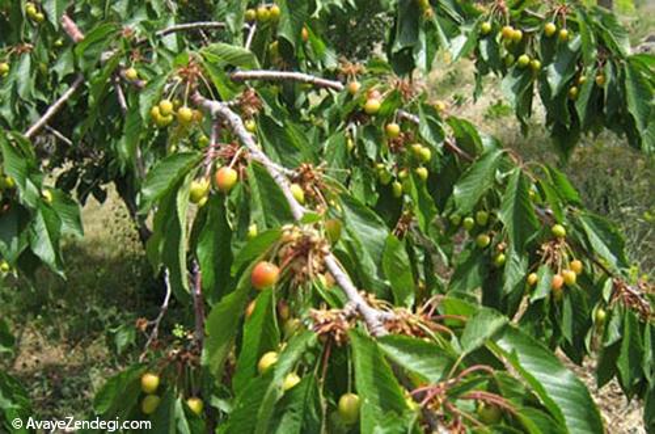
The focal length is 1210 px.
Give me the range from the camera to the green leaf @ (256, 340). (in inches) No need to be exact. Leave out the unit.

35

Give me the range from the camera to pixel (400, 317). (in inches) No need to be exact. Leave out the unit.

34

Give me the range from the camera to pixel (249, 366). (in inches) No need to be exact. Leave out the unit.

36

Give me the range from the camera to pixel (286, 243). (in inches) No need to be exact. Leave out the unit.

36

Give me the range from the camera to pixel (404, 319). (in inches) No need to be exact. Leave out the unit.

35

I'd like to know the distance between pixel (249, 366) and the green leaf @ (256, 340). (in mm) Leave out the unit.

28

